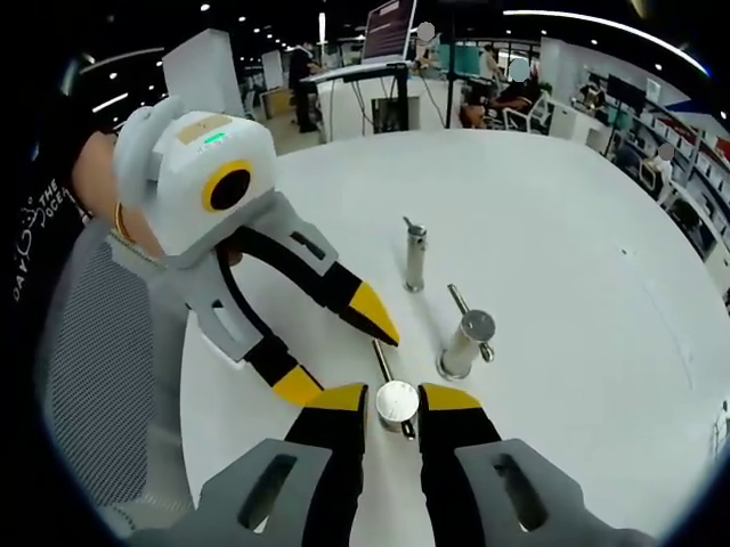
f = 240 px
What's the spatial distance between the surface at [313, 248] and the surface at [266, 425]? about 13.5 centimetres
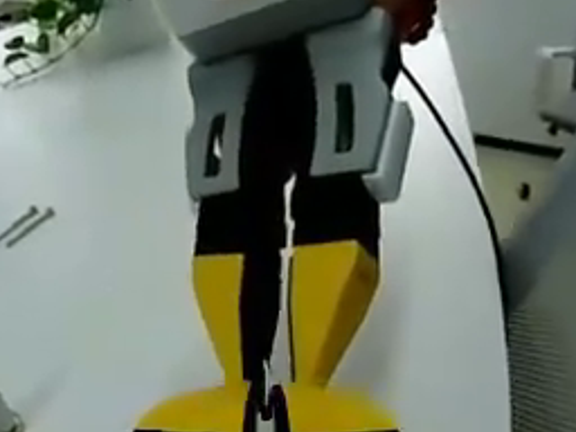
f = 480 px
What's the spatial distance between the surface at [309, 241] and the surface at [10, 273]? about 23.4 centimetres
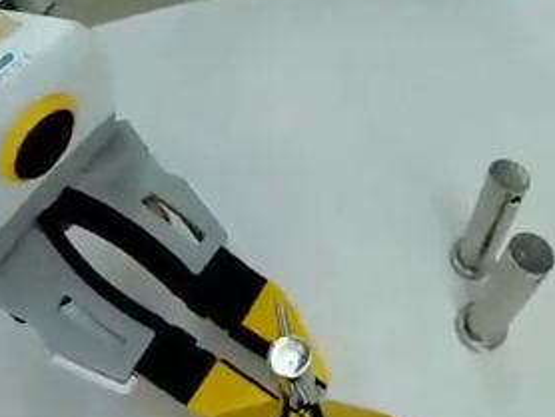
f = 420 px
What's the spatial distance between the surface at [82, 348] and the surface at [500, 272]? about 15.1 centimetres
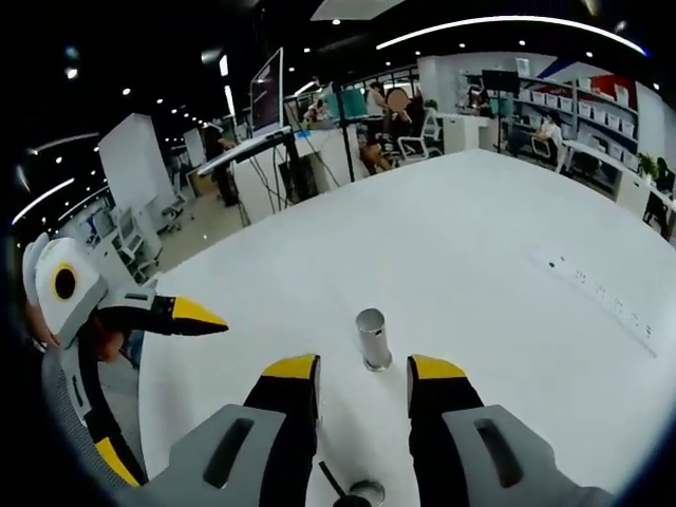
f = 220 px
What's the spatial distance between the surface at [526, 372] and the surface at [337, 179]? about 208.7 centimetres
